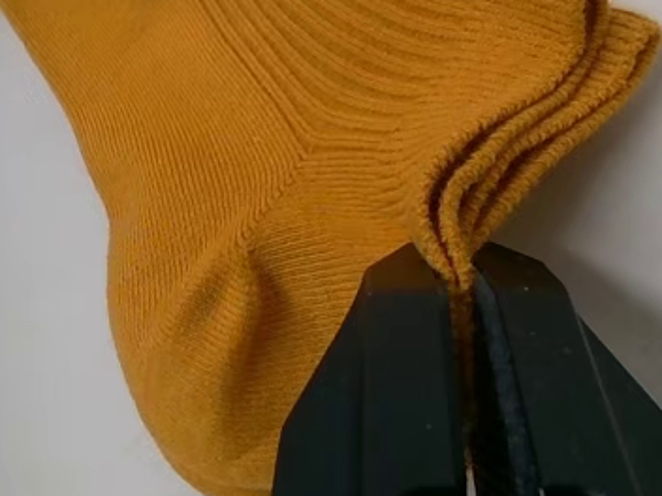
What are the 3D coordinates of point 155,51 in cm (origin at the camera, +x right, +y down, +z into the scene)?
(-3.7, -4.1, 15.4)

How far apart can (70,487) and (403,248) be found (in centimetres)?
10.5

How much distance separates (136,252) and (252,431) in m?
0.042

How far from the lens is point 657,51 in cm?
10.2

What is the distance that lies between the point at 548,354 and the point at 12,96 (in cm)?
17.5

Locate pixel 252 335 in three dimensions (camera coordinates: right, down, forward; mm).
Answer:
(-12, 13, 115)

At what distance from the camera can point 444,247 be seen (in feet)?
0.290

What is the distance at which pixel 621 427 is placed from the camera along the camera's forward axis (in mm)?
64

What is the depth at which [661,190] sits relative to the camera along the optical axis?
101 mm

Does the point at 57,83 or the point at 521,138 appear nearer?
the point at 521,138

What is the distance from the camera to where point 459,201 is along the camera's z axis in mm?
92

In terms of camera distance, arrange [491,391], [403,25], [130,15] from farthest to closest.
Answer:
[130,15], [403,25], [491,391]

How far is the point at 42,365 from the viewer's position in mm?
171

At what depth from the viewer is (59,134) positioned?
0.185 metres

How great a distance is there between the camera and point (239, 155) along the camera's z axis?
13.1 centimetres

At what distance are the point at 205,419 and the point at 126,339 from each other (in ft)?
0.086

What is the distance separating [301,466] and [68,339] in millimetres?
116

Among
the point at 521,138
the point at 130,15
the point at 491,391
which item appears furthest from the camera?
the point at 130,15

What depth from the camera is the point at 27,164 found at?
190 millimetres

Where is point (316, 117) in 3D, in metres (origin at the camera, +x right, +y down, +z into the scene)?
(-0.002, -0.022, 0.123)

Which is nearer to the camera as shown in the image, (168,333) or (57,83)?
(168,333)

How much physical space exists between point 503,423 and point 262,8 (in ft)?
0.323
